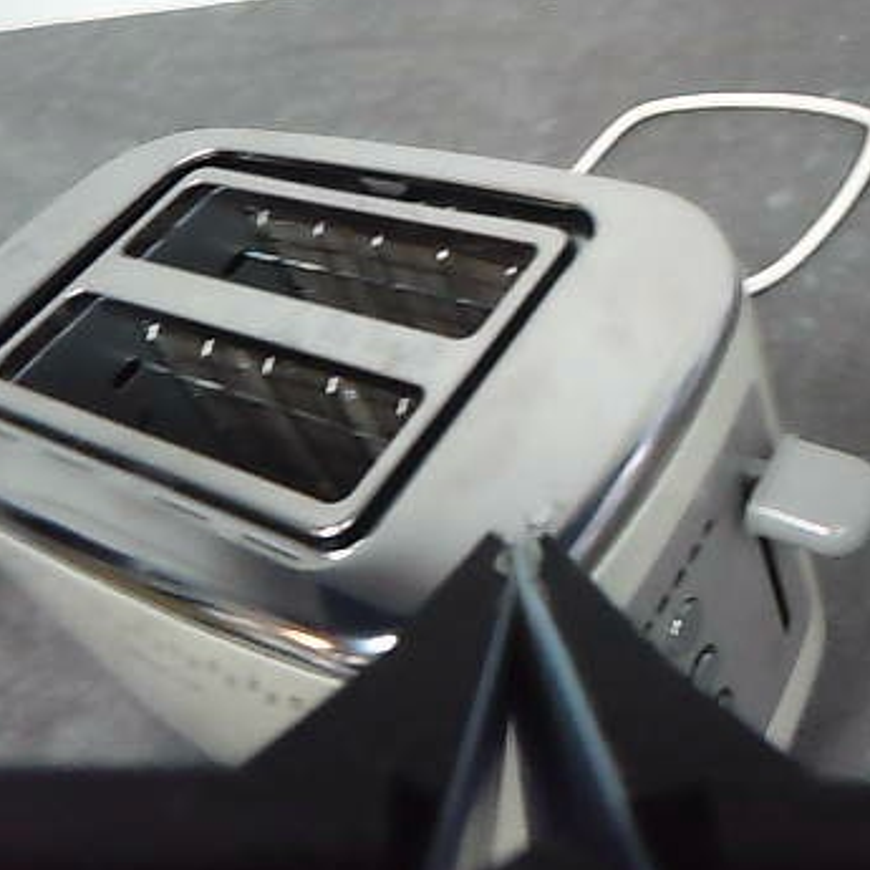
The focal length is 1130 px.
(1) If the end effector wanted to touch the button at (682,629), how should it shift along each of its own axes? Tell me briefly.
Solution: Move 3.5 cm right, 9.0 cm down and 10.9 cm forward.
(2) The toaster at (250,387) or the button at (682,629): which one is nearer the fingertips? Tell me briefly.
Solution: It would be the button.
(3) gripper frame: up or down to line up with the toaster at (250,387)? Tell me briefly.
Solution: Go down.
